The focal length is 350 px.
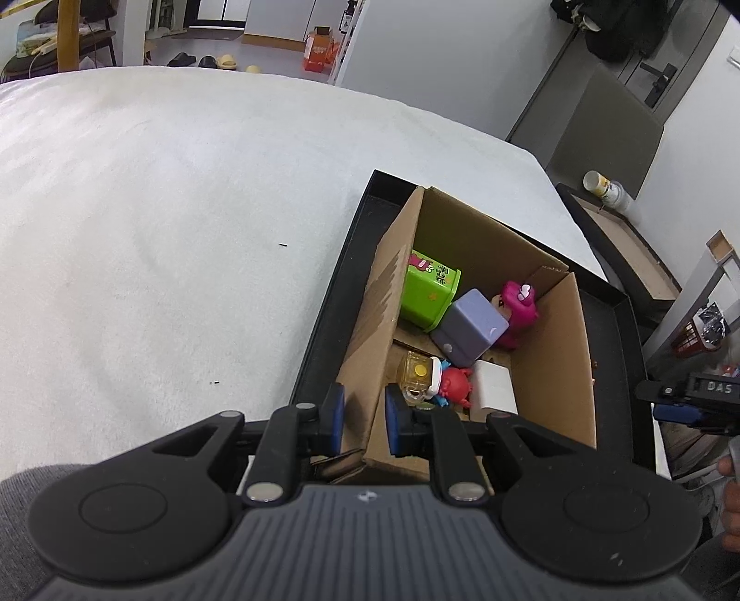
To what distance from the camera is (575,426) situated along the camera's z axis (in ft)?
0.602

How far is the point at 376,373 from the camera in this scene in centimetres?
14.4

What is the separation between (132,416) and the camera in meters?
0.177

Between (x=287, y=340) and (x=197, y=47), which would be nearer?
(x=287, y=340)

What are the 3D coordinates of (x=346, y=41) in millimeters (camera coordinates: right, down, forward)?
(-97, -1323, 1324)

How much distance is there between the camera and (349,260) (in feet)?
0.999

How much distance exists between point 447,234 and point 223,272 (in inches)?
7.14

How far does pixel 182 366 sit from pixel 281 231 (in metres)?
0.155

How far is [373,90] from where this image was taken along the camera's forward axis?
4.607ft

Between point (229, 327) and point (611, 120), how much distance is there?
3.363 feet

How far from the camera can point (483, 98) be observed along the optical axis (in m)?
1.382

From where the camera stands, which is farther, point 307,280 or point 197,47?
point 197,47

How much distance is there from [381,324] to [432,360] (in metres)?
0.093

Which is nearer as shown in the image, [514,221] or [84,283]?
[84,283]

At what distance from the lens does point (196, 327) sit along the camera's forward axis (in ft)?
0.745

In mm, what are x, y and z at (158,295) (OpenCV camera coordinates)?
(-159, -10, 229)

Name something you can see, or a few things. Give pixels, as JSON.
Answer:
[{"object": "box", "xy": [370, 324]}]

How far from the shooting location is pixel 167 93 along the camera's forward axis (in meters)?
0.421
